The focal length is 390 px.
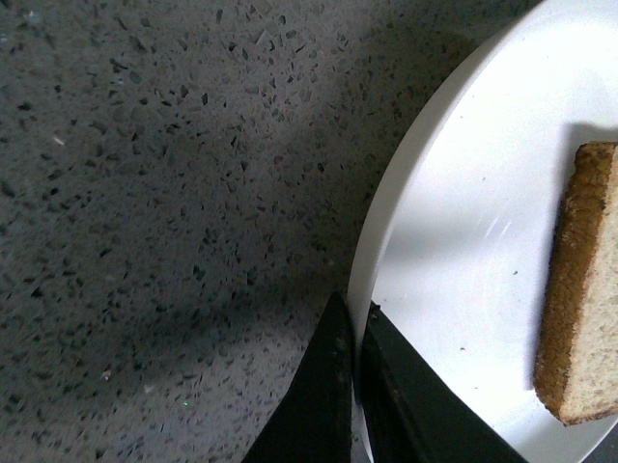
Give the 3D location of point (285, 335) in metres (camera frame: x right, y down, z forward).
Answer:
(-0.007, 0.030, 0.118)

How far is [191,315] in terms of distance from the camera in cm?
10.1

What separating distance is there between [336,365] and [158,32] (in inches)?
3.11

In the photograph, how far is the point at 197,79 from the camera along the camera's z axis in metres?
0.089

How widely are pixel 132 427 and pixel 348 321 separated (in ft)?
0.211

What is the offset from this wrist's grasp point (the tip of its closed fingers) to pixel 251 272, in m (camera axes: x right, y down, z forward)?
(-0.026, -0.009, 0.005)

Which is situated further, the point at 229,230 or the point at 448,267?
the point at 448,267

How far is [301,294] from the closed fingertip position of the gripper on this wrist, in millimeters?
20

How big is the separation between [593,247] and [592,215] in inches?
0.42

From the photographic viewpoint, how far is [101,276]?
8.8 centimetres

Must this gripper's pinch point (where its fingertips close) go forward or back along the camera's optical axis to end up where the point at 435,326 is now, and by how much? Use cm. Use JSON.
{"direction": "forward", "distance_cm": 2.4}

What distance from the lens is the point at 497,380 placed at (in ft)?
0.490

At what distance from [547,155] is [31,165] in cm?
14.6

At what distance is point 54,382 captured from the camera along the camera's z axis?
0.088m

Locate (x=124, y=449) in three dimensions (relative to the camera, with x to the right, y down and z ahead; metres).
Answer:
(-0.049, 0.056, 0.100)

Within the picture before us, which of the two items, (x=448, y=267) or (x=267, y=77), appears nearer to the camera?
(x=267, y=77)

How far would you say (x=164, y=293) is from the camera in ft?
0.316

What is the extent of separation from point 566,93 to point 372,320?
3.96 inches

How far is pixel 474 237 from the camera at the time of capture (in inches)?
4.91

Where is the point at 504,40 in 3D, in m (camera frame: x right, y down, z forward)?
(0.044, -0.045, 0.087)

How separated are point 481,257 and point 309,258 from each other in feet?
0.194

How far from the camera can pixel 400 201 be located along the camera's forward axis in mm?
84

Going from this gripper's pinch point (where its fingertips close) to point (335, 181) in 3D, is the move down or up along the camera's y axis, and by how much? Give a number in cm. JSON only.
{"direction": "up", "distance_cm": 3.5}

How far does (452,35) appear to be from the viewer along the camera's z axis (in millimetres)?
124

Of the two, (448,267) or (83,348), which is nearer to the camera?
(83,348)
